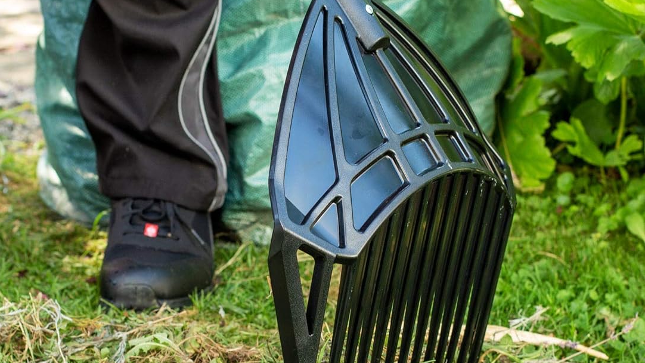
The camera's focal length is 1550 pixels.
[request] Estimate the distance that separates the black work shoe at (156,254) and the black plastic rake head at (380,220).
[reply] 0.424 m or so.
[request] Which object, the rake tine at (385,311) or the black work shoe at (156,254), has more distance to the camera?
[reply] The black work shoe, it's more distant.
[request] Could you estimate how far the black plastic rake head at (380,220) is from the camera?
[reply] Roughly 1.402 m.
